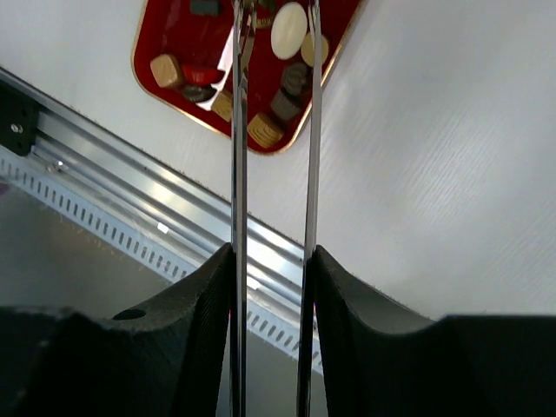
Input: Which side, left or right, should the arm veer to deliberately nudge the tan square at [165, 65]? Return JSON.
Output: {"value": "left"}
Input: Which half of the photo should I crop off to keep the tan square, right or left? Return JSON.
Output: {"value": "right"}
